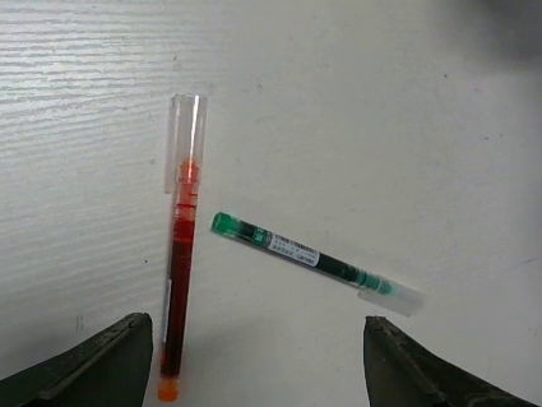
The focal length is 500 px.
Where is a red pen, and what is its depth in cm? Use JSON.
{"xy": [188, 109], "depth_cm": 22.7}
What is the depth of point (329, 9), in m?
0.254
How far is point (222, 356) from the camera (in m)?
0.252
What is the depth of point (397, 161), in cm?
28.7
